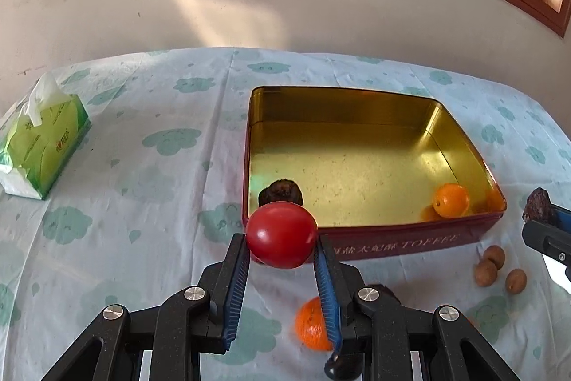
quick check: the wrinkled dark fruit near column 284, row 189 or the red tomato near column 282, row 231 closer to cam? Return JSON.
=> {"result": "red tomato"}
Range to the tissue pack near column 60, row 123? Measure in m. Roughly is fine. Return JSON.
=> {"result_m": 0.25}
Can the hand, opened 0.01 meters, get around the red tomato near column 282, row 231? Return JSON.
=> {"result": false}
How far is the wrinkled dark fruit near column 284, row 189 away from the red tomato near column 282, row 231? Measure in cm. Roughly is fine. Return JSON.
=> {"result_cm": 11}
